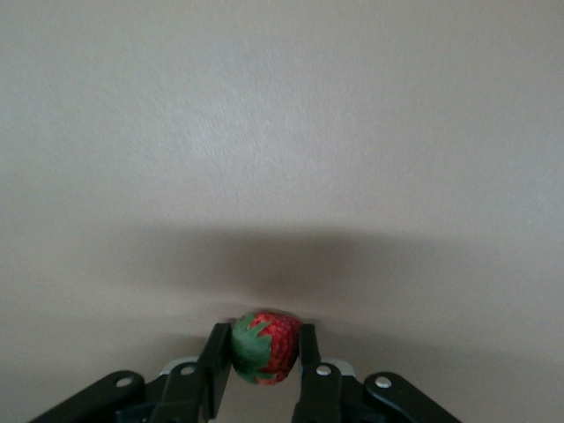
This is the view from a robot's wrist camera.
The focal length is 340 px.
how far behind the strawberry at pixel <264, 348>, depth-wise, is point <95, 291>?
0.022 metres
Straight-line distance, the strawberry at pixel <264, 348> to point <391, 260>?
0.071 metres
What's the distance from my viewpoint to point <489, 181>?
0.158 metres
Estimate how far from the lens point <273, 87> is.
0.153 metres
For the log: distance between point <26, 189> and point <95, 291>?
0.056 metres
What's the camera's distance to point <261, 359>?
0.136 metres
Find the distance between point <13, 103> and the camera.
0.152 metres
